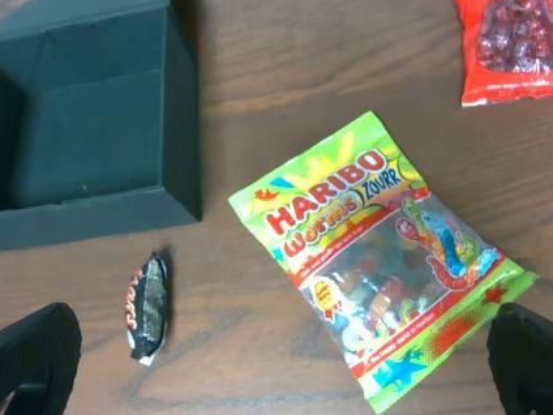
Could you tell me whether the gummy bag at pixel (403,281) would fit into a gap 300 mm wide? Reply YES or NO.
YES.
